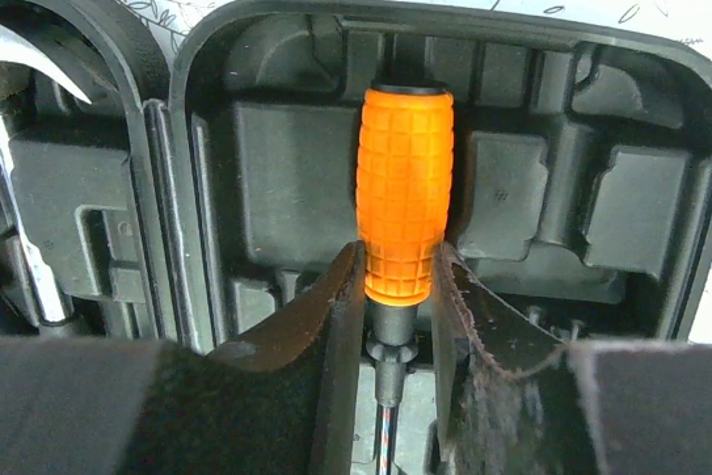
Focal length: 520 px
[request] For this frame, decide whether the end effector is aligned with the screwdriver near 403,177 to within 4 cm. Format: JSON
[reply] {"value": true}
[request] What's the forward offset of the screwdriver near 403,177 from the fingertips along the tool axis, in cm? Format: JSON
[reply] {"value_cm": 0.6}
